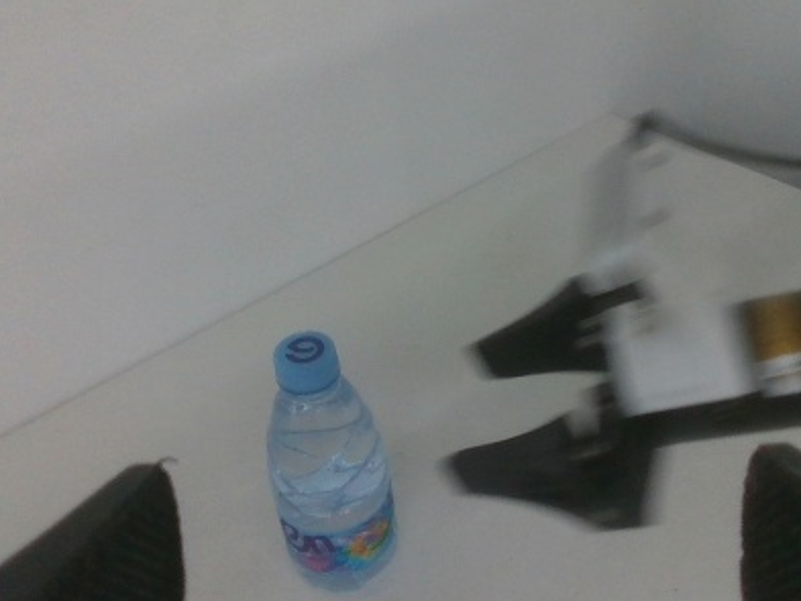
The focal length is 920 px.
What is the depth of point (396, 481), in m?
0.611
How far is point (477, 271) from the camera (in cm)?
77.9
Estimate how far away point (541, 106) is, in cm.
90.7
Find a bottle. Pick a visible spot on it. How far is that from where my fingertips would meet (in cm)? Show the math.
Where the fingertips would meet: pixel (464, 524), depth ≈ 11.9 cm
Bottle: pixel (327, 463), depth ≈ 47.7 cm
Ahead = object depth - fingertip depth = 47.7 - 11.9 = 35.8 cm
Right of the fingertips ≈ -5.9 cm
Down from the fingertips ≈ 6.2 cm
Straight-line distance = sqrt(ahead^2 + right^2 + down^2) = sqrt(35.8^2 + (-5.9)^2 + 6.2^2) = 36.8 cm
